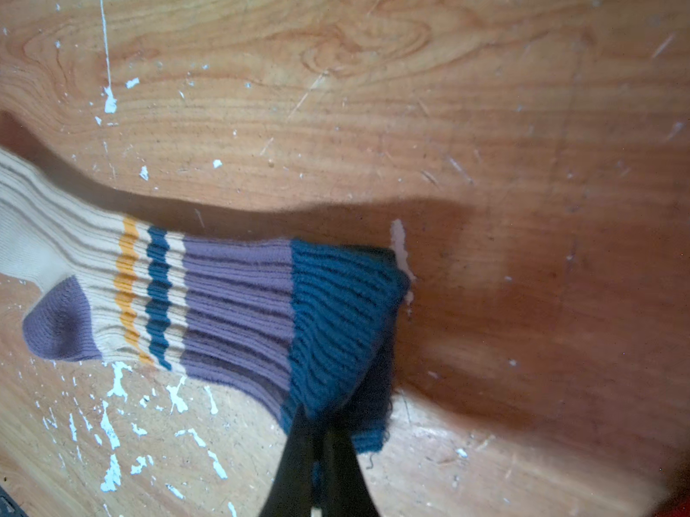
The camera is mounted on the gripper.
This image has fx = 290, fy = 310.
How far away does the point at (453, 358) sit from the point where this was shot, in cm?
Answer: 10.4 cm
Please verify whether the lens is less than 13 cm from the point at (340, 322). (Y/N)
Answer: Y
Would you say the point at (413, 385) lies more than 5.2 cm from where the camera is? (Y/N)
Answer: Y
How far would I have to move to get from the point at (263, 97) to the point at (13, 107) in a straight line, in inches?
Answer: 8.4 in
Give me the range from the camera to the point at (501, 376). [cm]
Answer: 9.9 cm
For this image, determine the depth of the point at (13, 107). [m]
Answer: 0.180 m
